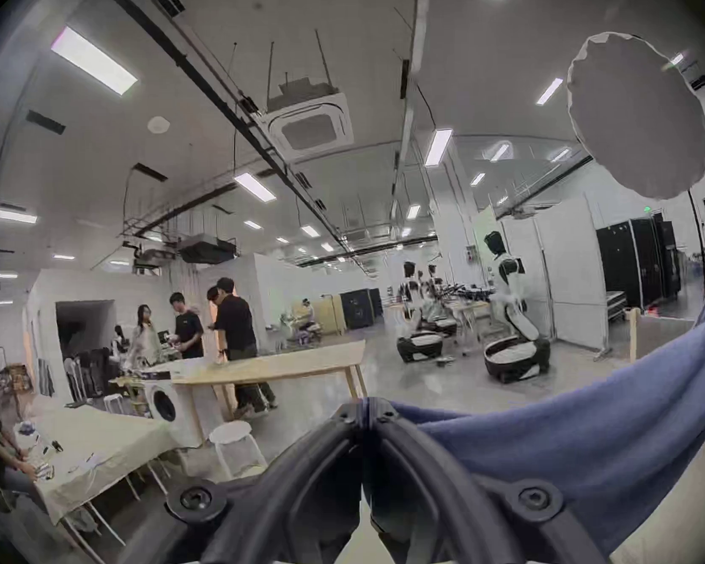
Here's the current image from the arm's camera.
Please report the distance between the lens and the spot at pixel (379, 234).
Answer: 8.579m
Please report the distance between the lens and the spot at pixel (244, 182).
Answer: 3.628m
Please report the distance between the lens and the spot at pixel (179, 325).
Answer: 2.678m
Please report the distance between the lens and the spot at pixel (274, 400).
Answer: 2.841m
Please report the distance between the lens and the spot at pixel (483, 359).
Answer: 2.796m
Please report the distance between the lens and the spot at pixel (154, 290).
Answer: 5.813m
